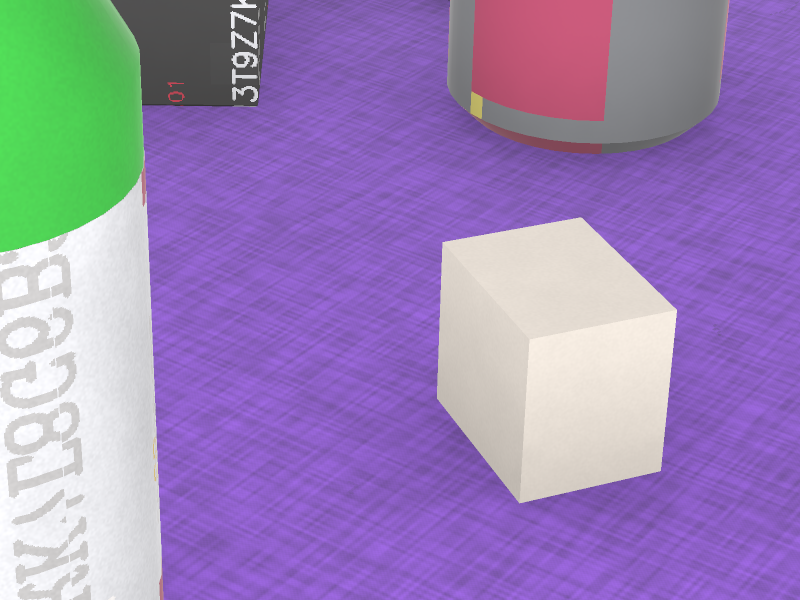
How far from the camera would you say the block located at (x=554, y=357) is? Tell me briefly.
Roughly 419 millimetres from the viewpoint.
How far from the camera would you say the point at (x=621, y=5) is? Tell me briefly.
Roughly 550 millimetres from the viewpoint.
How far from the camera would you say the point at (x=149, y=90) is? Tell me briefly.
Roughly 595 millimetres from the viewpoint.
